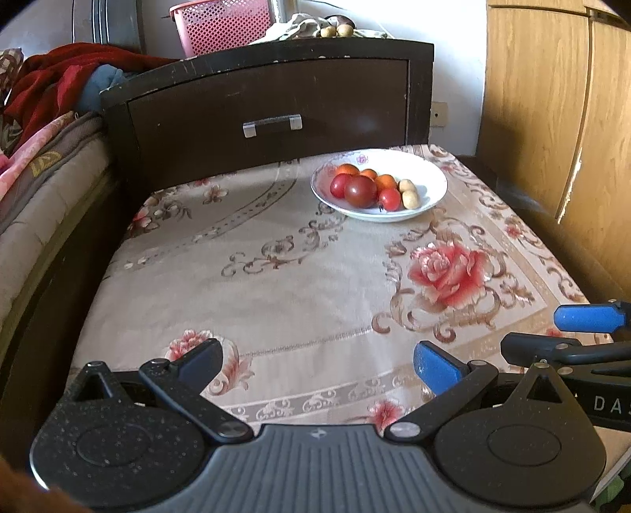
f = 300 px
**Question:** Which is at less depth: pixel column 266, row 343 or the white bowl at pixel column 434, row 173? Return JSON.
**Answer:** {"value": "pixel column 266, row 343"}

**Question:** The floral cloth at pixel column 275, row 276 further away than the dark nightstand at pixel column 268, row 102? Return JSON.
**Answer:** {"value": false}

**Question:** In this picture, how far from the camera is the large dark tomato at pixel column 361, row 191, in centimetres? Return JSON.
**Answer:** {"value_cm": 34.3}

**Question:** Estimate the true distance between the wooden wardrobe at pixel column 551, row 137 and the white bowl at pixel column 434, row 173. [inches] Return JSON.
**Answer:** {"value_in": 21.3}

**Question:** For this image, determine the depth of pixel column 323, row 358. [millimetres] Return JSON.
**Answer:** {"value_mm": 237}

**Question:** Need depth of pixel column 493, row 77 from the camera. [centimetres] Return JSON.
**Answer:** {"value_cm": 66.6}

